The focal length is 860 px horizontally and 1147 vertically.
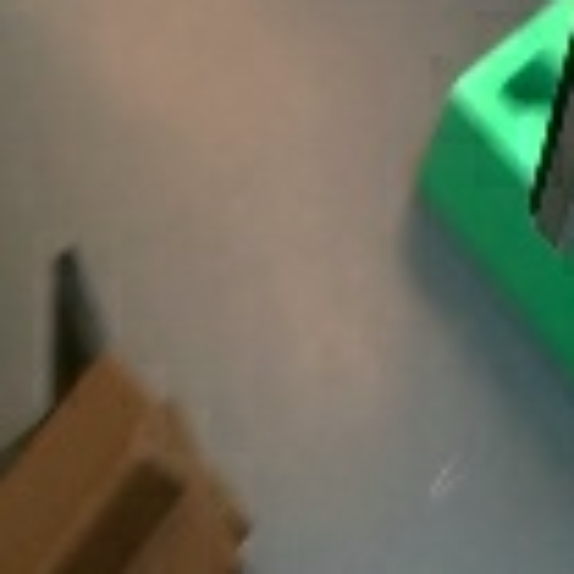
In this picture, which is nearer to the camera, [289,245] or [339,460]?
[339,460]

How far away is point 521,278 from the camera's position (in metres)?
0.37

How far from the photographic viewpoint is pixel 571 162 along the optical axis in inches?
4.71

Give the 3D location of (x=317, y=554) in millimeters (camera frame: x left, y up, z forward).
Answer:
(-11, -69, 310)

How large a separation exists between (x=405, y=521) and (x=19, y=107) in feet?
0.66

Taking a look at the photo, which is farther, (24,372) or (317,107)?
(317,107)

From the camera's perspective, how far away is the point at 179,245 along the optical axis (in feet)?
1.16

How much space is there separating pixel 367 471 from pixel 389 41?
0.607 feet

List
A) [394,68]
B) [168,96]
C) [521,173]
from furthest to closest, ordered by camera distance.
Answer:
[394,68] → [168,96] → [521,173]

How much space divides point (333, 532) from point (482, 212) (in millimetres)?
126

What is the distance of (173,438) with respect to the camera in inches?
8.59

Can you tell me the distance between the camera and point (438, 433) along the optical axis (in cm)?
34.3

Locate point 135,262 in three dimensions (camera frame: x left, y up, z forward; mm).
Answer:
(60, 8, 345)

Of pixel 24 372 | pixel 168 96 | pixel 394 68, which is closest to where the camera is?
pixel 24 372

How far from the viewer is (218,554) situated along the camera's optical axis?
0.666 ft

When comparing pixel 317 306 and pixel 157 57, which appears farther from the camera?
pixel 157 57

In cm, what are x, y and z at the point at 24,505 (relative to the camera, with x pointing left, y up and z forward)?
(6.3, -3.9, 21.8)

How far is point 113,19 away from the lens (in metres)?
0.40

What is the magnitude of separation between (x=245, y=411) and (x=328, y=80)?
14.5cm

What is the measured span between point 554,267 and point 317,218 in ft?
0.33

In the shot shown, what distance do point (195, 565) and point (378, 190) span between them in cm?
21.3

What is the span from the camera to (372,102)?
41.5cm

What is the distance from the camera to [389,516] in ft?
1.06
